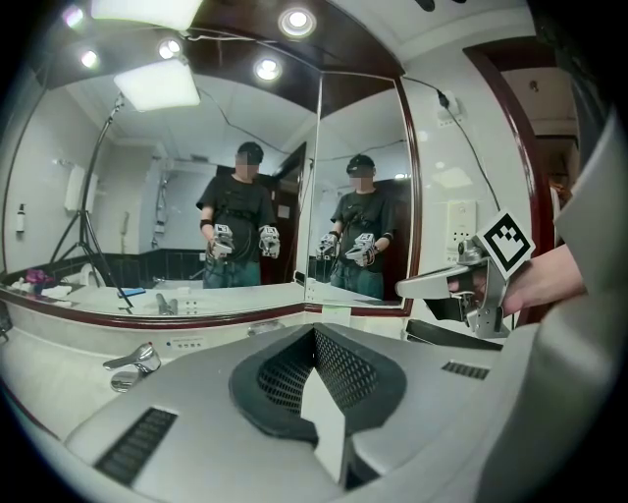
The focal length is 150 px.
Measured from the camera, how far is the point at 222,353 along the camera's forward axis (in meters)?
0.06

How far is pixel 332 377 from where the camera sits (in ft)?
0.26

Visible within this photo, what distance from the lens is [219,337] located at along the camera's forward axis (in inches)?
13.28

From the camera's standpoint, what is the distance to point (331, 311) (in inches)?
17.79

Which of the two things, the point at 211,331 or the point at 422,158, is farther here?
the point at 422,158

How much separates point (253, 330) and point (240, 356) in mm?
373

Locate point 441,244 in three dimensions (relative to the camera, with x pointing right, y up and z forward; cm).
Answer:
(41.2, 1.9, 38.1)

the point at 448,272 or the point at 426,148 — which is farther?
the point at 426,148

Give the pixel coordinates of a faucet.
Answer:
(132, 362)

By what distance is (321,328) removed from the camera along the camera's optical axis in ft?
0.33

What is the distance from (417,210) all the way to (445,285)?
400 mm

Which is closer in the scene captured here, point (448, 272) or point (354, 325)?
point (448, 272)

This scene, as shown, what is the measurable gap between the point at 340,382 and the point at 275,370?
0.04m

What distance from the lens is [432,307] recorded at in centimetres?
17.3

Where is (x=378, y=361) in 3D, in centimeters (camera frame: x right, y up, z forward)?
(3.1, -5.2, 5.6)

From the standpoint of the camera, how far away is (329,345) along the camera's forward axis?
0.286ft

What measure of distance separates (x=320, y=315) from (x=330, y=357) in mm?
420

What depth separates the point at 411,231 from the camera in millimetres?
447
